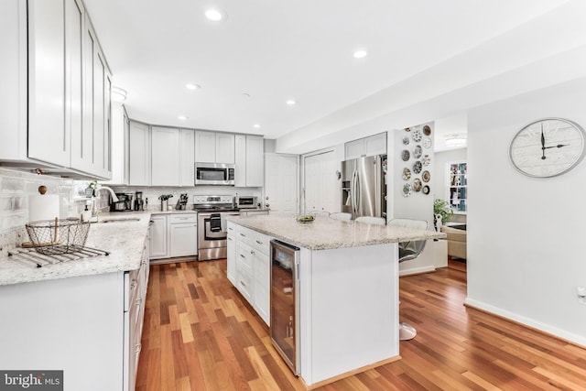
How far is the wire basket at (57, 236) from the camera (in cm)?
162.6
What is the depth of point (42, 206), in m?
1.870
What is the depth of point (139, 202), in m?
4.953
